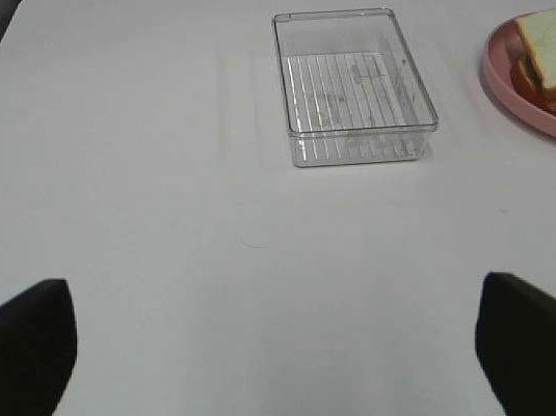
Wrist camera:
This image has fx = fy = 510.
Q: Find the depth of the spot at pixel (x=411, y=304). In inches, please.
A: 15.4 inches.
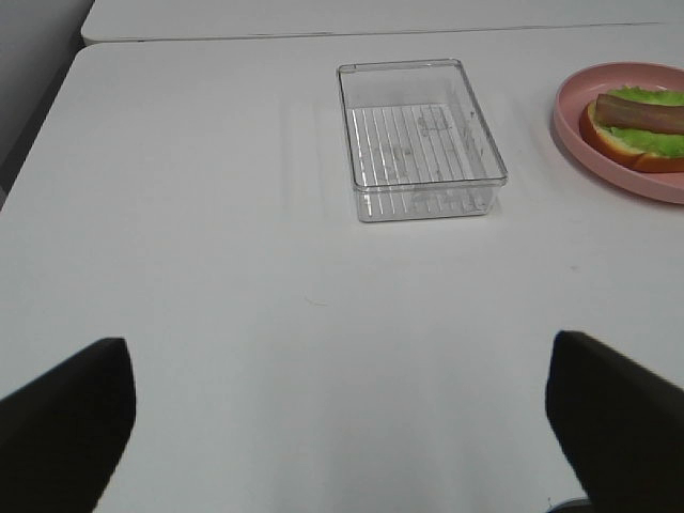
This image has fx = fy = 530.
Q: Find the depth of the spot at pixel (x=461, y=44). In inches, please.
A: 26.8 inches.
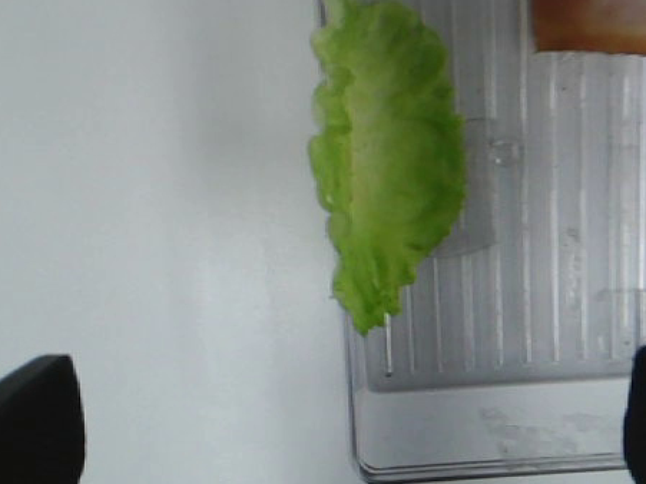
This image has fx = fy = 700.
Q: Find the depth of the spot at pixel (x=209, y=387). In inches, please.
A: 11.1 inches.
